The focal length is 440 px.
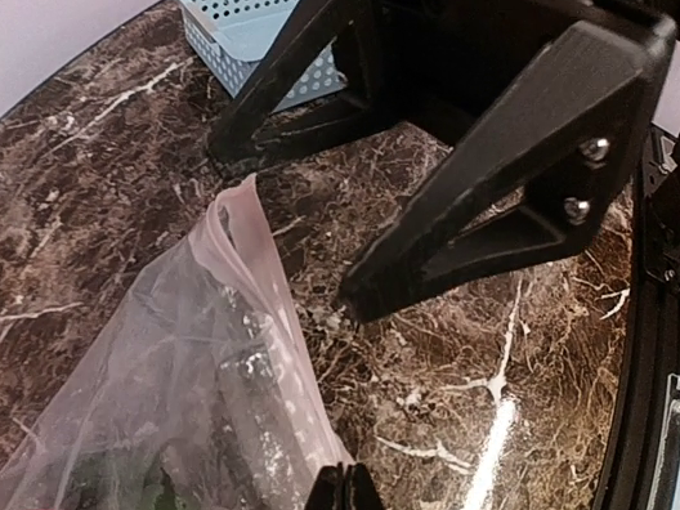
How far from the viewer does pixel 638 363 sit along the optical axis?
1.071 ft

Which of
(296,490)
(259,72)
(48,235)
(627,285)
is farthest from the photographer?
(627,285)

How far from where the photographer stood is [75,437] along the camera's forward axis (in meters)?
0.250

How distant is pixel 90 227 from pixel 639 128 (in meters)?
0.384

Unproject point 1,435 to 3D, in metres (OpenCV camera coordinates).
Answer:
(-0.248, 0.134, 0.239)

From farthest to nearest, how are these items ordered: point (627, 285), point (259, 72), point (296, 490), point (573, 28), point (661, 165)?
point (661, 165) > point (627, 285) > point (296, 490) > point (259, 72) > point (573, 28)

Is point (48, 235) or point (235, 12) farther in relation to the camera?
point (235, 12)

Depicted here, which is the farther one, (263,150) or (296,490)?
(296,490)

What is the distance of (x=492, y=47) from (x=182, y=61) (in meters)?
0.468

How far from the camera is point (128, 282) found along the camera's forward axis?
1.049ft

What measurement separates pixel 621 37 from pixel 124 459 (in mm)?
324

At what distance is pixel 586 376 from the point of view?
1.041ft

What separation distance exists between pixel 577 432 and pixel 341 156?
0.319m

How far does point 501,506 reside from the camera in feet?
0.852

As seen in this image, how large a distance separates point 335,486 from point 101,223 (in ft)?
1.126

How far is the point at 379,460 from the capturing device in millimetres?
273

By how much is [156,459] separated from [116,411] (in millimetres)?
44

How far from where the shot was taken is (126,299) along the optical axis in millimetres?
309

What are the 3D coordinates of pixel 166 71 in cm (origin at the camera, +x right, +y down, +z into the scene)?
(-20.3, -21.5, 46.1)

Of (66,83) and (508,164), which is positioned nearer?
(508,164)

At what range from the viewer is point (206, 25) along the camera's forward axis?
375 millimetres

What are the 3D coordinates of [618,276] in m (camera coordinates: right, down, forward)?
(0.274, 0.022, 0.375)

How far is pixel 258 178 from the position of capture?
386mm
